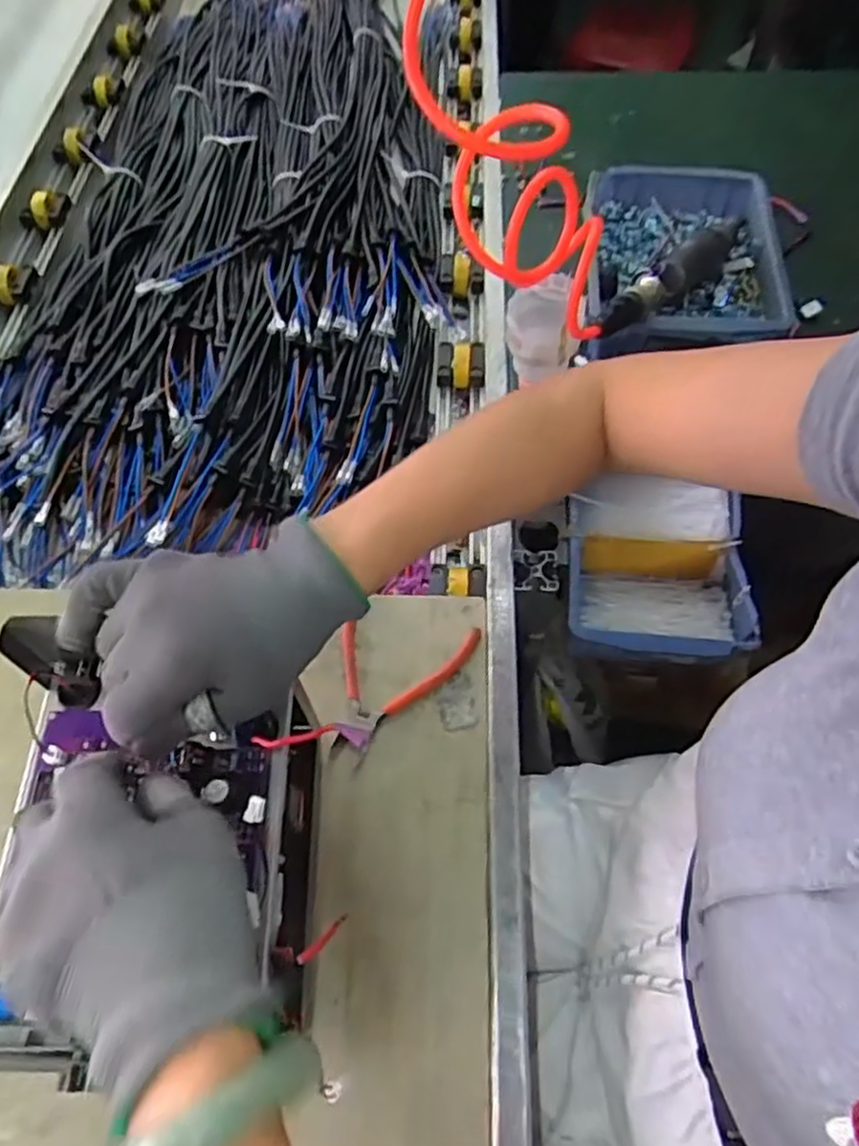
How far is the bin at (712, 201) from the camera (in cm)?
71.4
